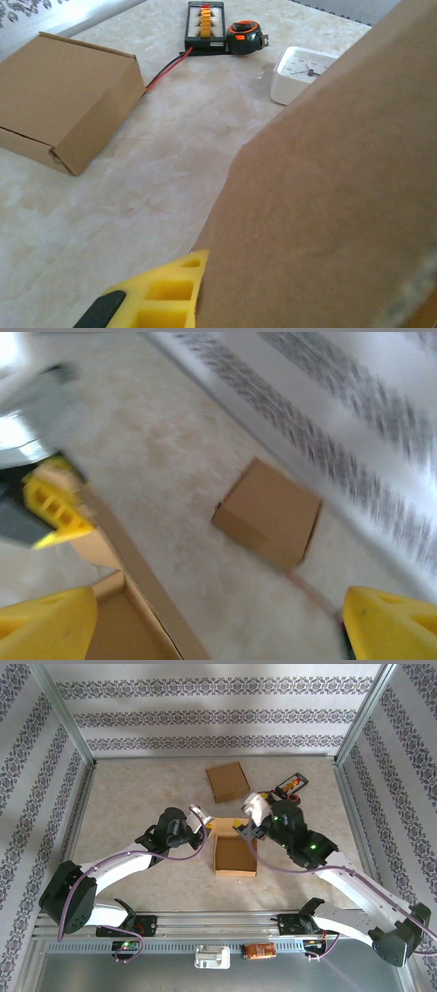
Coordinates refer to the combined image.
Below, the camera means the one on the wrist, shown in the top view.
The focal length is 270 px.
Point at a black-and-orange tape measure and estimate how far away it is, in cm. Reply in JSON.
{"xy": [244, 36], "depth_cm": 39.7}
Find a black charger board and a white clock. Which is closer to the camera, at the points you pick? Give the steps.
Black charger board: pixel (204, 19), depth ≈ 45.3 cm
White clock: pixel (300, 72), depth ≈ 35.8 cm
Depths: 35.8 < 45.3
Closer to the camera: white clock
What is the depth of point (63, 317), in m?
0.214
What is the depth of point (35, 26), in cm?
44.5
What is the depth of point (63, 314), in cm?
21.5
